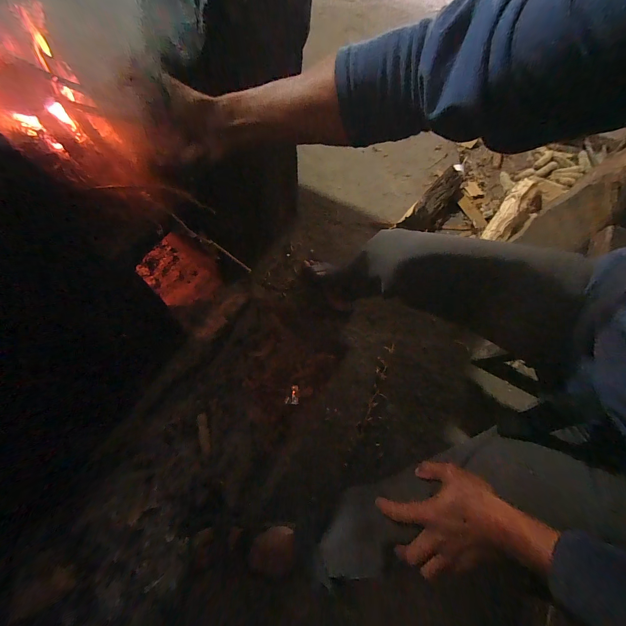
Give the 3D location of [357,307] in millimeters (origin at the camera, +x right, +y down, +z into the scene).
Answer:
(157, -20, 941)

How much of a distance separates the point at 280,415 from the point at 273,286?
453 millimetres

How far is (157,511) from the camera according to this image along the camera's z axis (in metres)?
0.782

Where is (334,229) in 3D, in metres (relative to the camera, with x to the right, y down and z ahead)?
(0.086, -0.341, 1.098)

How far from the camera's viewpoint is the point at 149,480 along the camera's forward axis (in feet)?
2.593

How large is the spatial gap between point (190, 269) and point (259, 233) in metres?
0.289

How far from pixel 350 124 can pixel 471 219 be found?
3.358 feet

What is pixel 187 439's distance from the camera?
0.843 m

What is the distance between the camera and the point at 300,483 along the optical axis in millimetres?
756

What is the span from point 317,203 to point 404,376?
2.549 feet

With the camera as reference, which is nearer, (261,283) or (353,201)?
(261,283)

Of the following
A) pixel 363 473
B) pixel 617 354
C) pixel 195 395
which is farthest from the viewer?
pixel 195 395

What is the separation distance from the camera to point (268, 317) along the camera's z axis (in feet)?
3.257

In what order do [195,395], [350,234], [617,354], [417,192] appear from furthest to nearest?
[417,192] → [350,234] → [195,395] → [617,354]

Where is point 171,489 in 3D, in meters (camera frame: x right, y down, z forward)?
(-0.421, 0.526, 0.801)

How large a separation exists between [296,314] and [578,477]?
2.515 feet

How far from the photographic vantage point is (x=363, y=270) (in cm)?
95.8

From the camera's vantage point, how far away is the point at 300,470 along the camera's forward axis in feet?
2.598

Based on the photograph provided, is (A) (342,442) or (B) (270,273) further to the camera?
(B) (270,273)

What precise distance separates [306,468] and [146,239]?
2.752ft

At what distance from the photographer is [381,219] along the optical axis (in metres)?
1.130

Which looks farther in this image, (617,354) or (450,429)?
(450,429)

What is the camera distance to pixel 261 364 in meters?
1.004
